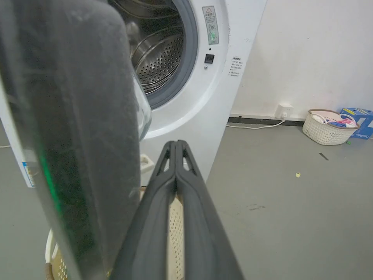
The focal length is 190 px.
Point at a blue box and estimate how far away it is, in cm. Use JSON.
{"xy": [363, 120], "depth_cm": 128.0}
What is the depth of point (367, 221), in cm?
73.7
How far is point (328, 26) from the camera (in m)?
1.00
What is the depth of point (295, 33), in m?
1.00
